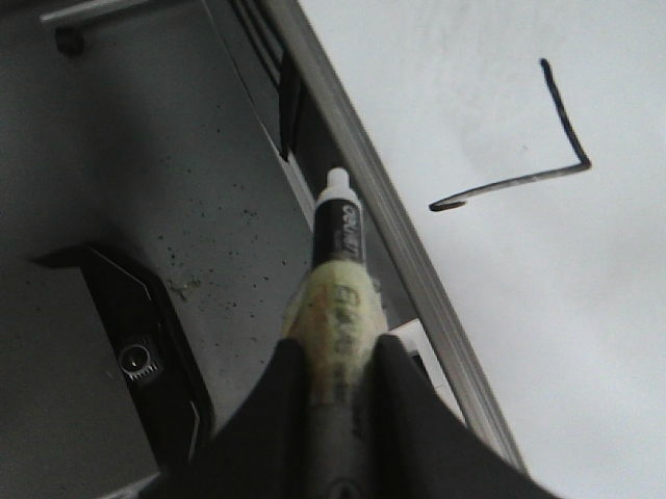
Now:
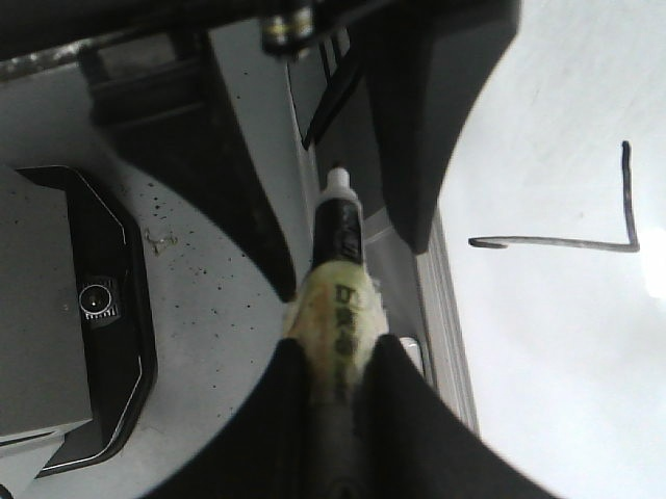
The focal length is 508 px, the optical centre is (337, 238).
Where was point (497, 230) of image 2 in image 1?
[452, 188]
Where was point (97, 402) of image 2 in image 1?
[165, 457]
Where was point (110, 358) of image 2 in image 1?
[166, 411]
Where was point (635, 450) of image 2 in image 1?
[647, 372]
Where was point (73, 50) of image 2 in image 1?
moved
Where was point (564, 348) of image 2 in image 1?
[548, 287]
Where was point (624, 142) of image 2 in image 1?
[542, 60]
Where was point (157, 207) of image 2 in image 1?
[173, 256]
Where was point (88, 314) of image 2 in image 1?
[132, 375]
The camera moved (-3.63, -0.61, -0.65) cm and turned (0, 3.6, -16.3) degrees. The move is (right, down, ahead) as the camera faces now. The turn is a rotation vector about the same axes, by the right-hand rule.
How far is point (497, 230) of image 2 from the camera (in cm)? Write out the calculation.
Match in image 1: (452, 188)
Lens distortion: small
With the camera's turn undone = (452, 188) rotated by (0, -3.6, 16.3) degrees = (429, 218)
Shift in x = 429 - 497 = -68 px
Pixels from centre = 429 - 337 = 92 px
Depth = (focal length × move right - pixels from centre × move ahead) / shift = (508 × (-3.63) - 92 × (-0.65)) / (-68) = (-1844.04 - (-59.8)) / (-68) = -1784.24 / (-68) = 26.2 cm
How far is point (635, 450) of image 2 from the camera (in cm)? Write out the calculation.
Match in image 1: (647, 372)
Lens distortion: small
With the camera's turn undone = (647, 372) rotated by (0, -3.6, 16.3) degrees = (557, 442)
Shift in x = 557 - 635 = -78 px
Pixels from centre = 557 - 337 = 220 px
Depth = (focal length × move right - pixels from centre × move ahead) / shift = (508 × (-3.63) - 220 × (-0.65)) / (-78) = (-1844.04 - (-143)) / (-78) = -1701.04 / (-78) = 21.8 cm
